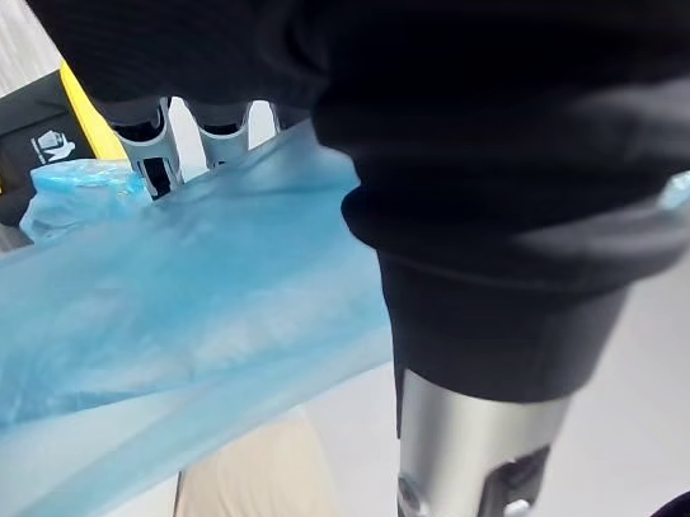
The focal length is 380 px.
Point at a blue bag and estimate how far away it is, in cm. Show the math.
Location: (83, 363)
Edges: (82, 229), (179, 469)
Size in the image = √((179 - 82)² + (469 - 229)²) = 259 px
True size ≈ 7.2 cm
Depth = focal length · true size / size in the image = 380 · 7.2 / 259 = 10.6 cm
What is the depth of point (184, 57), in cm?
7.3
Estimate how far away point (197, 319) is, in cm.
10.1
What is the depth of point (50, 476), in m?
0.096
